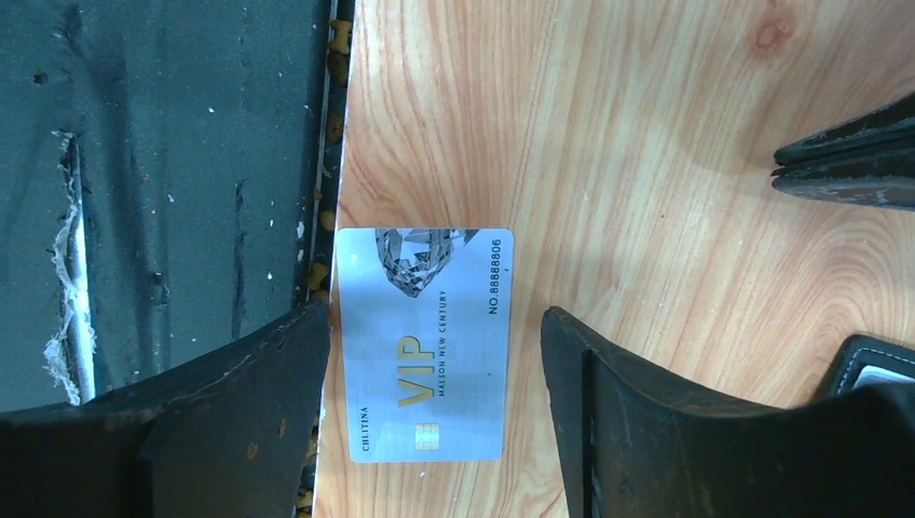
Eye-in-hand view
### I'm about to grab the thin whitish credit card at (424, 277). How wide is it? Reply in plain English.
In reality, the thin whitish credit card at (424, 277) is 5.4cm wide.

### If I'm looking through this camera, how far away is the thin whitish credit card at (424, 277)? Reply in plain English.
The thin whitish credit card at (424, 277) sits 14.5cm from the camera.

